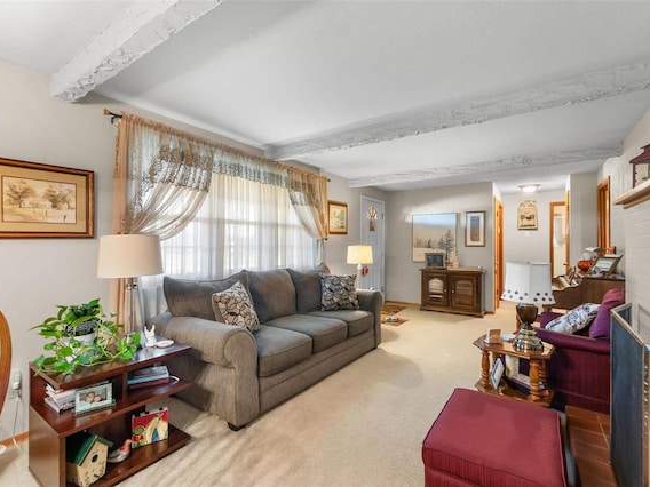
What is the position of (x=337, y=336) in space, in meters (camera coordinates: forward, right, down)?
(3.21, 0.12, 0.92)

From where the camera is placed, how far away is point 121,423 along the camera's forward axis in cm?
206

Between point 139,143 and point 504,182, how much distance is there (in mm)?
5852

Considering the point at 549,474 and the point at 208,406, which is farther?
the point at 208,406

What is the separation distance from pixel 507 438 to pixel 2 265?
9.95 ft

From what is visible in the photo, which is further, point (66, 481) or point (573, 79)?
point (573, 79)

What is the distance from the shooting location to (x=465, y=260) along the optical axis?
6263 millimetres

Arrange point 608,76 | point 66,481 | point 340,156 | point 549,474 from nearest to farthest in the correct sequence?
point 549,474 → point 66,481 → point 608,76 → point 340,156

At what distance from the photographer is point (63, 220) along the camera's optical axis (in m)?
2.32

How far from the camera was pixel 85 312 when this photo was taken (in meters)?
1.91

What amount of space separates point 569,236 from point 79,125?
6.51 meters

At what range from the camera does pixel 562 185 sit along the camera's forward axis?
6383mm

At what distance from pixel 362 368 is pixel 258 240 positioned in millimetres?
1830

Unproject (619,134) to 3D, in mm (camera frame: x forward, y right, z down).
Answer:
(3509, 3134, -1162)

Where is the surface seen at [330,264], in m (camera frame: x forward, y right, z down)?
(5.26, 0.08, 0.34)

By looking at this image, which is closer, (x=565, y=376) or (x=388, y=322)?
(x=565, y=376)

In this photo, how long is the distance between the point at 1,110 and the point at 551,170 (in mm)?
6266

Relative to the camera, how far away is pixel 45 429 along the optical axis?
5.56 feet

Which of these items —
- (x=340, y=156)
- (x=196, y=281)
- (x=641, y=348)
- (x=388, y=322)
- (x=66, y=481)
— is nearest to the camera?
(x=641, y=348)

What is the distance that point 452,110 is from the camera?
2786 mm

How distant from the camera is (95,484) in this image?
5.64 feet

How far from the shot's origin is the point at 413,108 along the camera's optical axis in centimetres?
287

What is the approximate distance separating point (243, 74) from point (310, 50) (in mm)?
567
